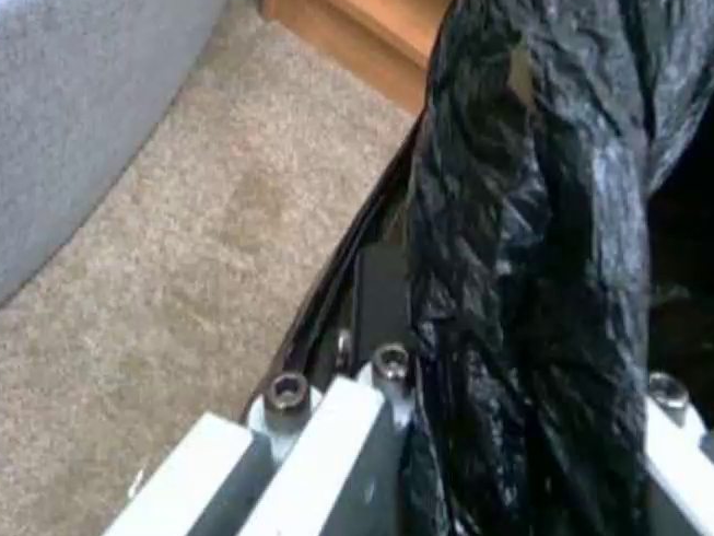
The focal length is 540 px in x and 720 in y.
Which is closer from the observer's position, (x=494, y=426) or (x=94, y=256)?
(x=494, y=426)

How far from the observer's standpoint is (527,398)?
8.7cm

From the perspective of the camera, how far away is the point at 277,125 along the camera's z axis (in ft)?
1.827

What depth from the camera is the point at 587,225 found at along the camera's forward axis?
0.078 meters

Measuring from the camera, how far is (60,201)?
1.193 ft

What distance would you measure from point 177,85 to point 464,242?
46.5 cm

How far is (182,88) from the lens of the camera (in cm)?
53.0

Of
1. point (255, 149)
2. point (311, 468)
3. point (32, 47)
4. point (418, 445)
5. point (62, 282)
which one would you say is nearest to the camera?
point (311, 468)

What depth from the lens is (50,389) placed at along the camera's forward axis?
34.5cm

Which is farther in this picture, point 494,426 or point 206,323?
point 206,323

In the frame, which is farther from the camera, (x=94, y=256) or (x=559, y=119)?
(x=94, y=256)

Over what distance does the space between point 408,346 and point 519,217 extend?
0.031m

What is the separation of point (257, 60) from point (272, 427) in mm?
556

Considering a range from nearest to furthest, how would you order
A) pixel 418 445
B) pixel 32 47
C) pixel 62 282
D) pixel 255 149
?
1. pixel 418 445
2. pixel 32 47
3. pixel 62 282
4. pixel 255 149

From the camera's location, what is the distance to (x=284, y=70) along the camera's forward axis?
61.1cm

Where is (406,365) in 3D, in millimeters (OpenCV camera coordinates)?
(9, 14, 100)

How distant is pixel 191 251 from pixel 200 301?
0.038 m

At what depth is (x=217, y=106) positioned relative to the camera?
536 mm

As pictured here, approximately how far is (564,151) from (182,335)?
35.8cm

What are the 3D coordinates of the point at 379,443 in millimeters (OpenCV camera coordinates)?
(4, 21, 86)

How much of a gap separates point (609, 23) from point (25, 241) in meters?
0.362

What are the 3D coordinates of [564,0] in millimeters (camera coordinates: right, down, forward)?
(35, -33, 85)

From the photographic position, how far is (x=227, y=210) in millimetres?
473
